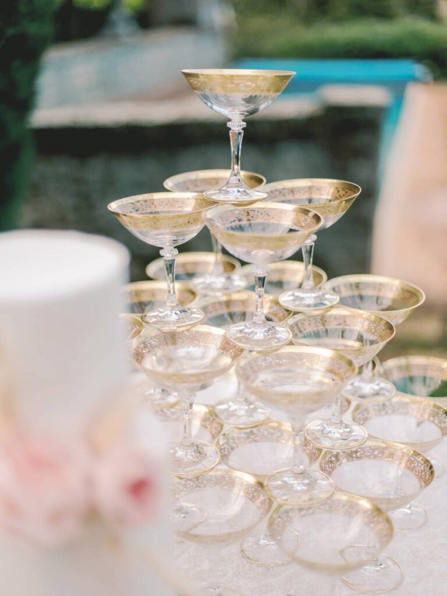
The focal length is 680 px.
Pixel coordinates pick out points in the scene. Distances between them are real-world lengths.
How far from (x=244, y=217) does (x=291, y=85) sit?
663cm

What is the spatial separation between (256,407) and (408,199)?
13.2 feet

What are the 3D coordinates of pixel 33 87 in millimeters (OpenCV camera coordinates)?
(-686, -762, 2455)

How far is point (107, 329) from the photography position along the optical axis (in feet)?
1.72

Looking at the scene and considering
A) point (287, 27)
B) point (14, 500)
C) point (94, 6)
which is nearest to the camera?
point (14, 500)

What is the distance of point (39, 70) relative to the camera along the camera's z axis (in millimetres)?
2461

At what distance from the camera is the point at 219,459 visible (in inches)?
35.0

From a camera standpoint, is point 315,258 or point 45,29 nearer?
point 45,29

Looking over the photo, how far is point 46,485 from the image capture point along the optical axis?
0.50 metres

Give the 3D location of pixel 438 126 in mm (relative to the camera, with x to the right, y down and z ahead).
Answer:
(2199, -1758, 6953)

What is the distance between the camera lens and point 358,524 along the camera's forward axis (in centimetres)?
76

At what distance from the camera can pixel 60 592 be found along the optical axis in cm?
54

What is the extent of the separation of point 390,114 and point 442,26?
9.05 feet

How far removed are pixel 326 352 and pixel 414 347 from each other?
202 cm

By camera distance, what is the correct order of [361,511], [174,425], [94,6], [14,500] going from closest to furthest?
[14,500] → [361,511] → [174,425] → [94,6]

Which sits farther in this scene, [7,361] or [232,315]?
[232,315]

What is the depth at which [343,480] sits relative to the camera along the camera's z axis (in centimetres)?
88

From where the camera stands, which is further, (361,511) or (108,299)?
(361,511)

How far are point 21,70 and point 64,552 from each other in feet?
7.02

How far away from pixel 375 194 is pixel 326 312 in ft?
7.13

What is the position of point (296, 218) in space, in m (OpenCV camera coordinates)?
(0.10, -0.11, 0.95)

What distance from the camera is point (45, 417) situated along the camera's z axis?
515 mm

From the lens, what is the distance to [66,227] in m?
3.13
